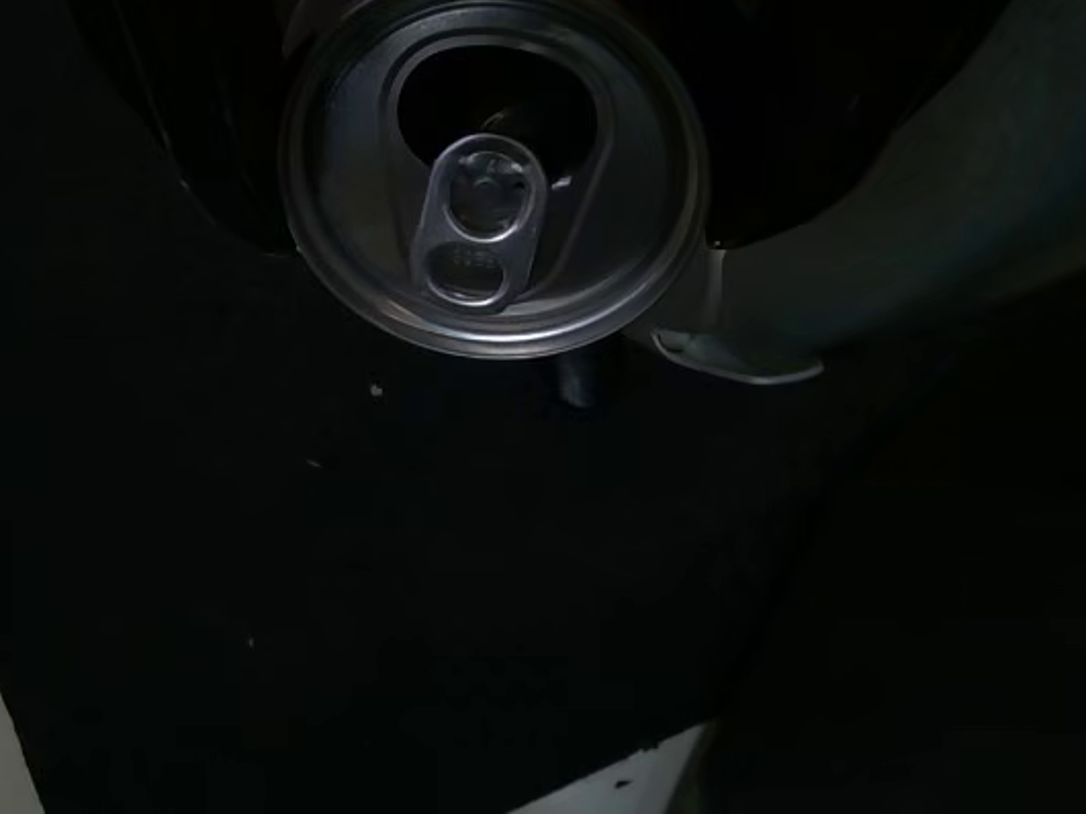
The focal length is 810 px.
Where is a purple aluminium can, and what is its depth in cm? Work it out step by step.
Position in the image: (493, 168)
Edge pixels: (297, 79), (724, 105)
Span in pixels = sqrt((724 - 297)^2 + (105 - 79)^2) = 428 px
Actual span ≈ 4.2 cm
Distance from the camera = focal length * actual span / span in pixels = 810 * 4.2 / 428 = 7.9 cm
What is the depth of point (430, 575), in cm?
60.3
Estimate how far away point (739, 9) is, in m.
0.077
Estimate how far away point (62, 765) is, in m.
0.592
